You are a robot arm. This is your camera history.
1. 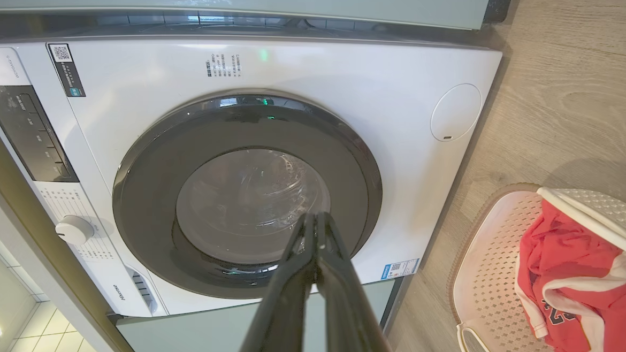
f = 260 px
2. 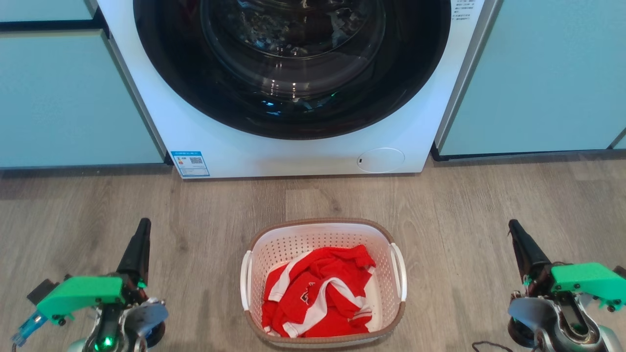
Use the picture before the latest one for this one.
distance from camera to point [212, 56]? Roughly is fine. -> about 38 centimetres
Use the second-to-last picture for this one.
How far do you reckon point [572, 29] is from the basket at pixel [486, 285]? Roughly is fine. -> about 43 centimetres
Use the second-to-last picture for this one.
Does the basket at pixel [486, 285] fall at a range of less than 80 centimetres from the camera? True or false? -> true
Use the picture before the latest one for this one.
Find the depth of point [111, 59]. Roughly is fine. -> about 35 centimetres
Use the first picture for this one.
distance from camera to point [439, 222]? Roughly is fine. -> about 70 centimetres
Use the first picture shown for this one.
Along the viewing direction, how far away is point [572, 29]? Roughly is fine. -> about 38 centimetres
